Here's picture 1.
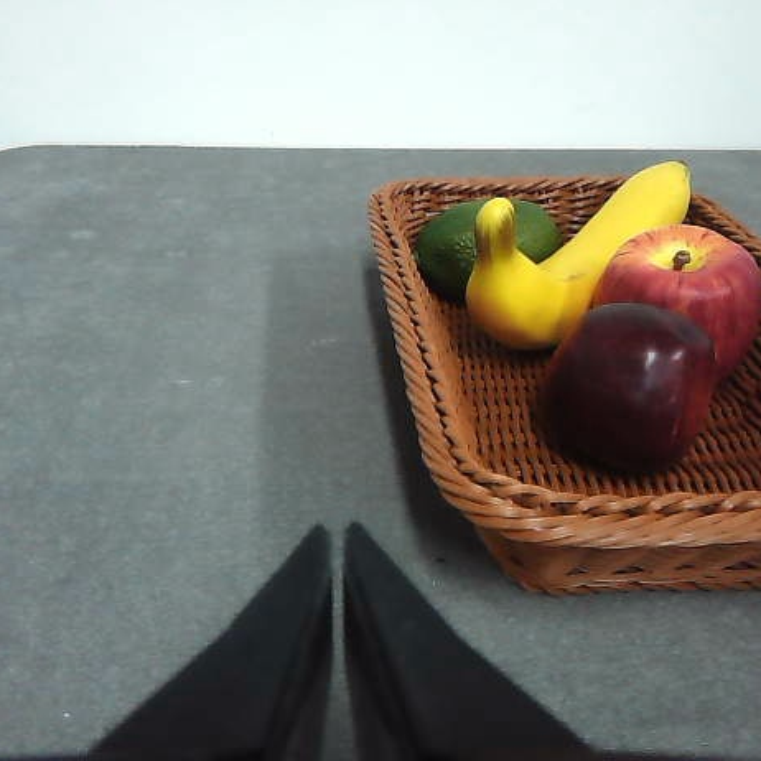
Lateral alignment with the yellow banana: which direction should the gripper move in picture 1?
Right.

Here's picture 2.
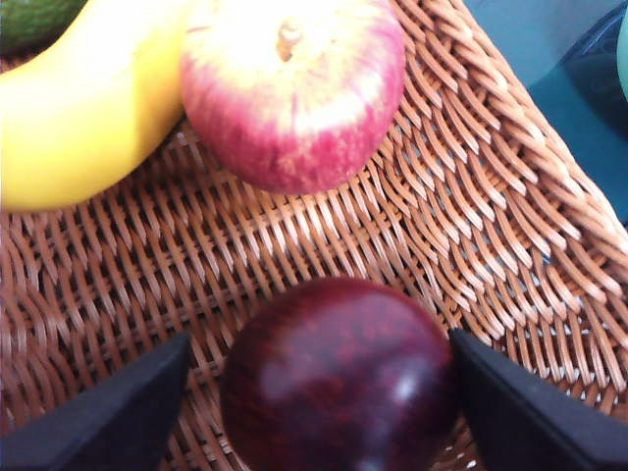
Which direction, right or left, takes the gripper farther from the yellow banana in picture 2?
Right.

